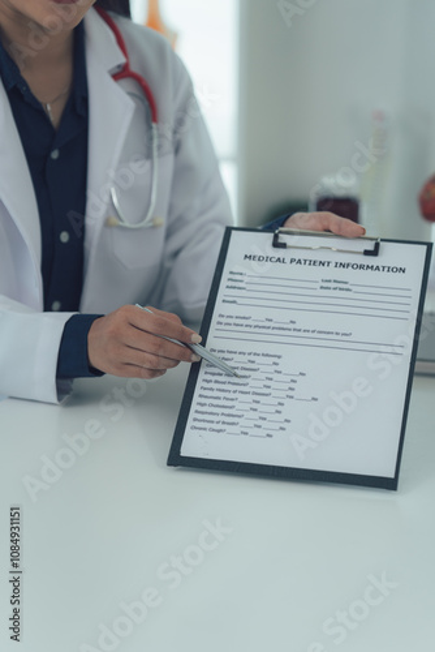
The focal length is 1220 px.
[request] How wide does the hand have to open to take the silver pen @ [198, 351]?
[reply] 0.01 m
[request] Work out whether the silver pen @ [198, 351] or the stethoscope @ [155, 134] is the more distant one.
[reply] the stethoscope
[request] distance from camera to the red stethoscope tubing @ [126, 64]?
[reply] 1.68 m
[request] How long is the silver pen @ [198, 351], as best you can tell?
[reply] 0.13 m
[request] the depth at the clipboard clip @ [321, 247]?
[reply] 1.31 m
